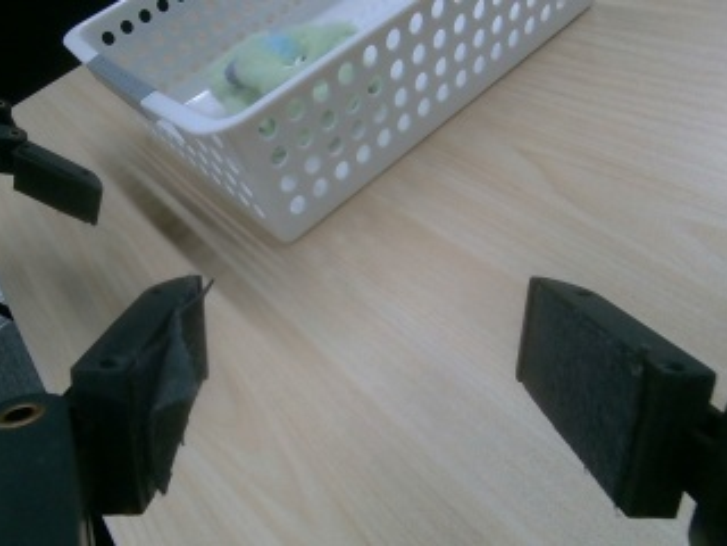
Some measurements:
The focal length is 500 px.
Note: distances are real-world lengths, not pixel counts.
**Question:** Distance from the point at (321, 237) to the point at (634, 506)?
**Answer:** I'd say 0.197 m.

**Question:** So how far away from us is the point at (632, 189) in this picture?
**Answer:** Looks like 0.234 m.

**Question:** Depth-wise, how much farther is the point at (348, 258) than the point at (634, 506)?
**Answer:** That's about 0.168 m.

